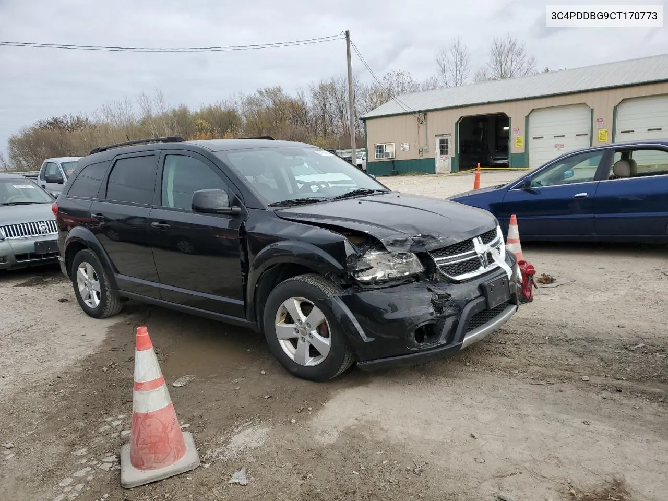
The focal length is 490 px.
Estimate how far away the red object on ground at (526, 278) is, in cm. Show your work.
Endpoints: (525, 260), (528, 302)
Real span ~ 37.3 cm
Span in pixels = sqrt((528 - 525)**2 + (302 - 260)**2) = 42 px
Distance from the camera = focal length * real span / span in pixels = 490 * 37.3 / 42 = 435.2 cm
